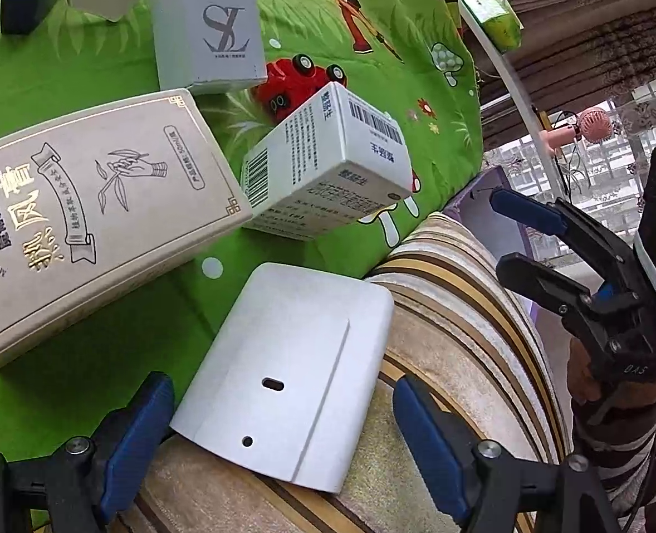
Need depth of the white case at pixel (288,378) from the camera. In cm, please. 10.7cm
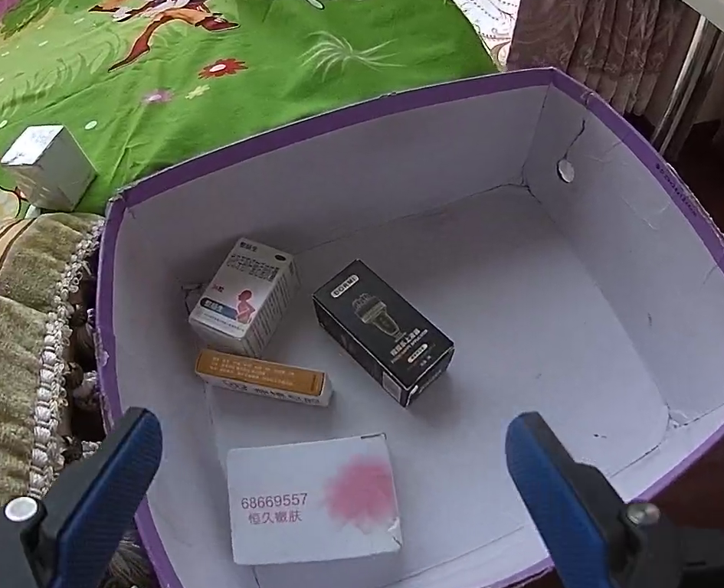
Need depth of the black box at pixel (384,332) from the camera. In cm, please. 26.9cm
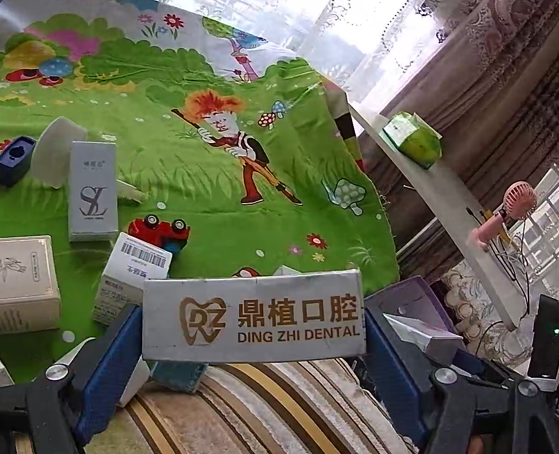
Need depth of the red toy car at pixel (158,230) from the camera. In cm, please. 26.5cm
